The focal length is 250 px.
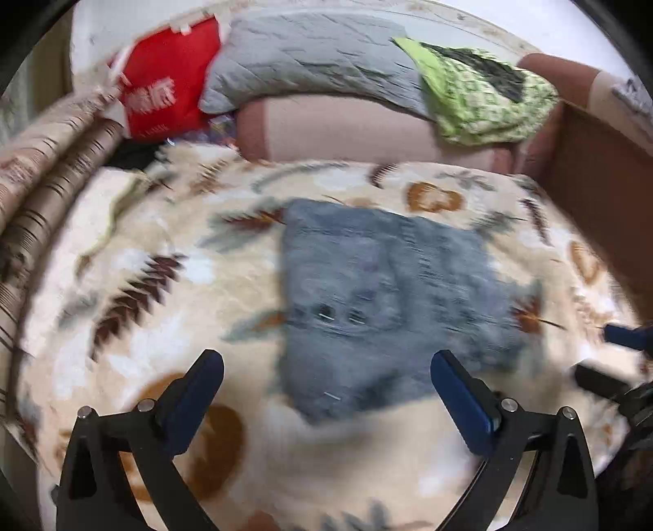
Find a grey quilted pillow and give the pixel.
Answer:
[310,61]

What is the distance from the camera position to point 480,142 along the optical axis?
48.2 centimetres

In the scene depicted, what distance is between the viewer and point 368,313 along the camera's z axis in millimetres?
204

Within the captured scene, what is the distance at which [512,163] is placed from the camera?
0.554 metres

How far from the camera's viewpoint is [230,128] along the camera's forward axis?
1.733ft

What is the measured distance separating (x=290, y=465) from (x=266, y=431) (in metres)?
0.032

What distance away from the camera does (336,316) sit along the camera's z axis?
0.656 feet

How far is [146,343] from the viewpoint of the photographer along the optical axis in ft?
0.652

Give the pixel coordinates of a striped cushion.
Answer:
(45, 172)

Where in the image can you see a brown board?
(604,196)

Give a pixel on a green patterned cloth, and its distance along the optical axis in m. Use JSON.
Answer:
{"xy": [482, 94], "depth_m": 0.381}

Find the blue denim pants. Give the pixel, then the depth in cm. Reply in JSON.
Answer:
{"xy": [388, 294], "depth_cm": 21.7}

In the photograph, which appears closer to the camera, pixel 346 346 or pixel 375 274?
pixel 346 346

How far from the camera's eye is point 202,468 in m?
0.130

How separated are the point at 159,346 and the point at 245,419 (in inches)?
4.48

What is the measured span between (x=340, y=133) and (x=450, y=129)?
27.4 centimetres

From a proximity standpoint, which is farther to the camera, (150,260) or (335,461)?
(150,260)

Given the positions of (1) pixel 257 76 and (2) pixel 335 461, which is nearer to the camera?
(2) pixel 335 461

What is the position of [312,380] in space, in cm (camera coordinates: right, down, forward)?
(-0.9, 7.2, 16.9)

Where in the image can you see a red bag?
[163, 90]

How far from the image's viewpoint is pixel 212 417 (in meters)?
0.161

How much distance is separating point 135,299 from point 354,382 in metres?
0.245

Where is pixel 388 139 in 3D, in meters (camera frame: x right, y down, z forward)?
(0.157, -0.347, 0.532)
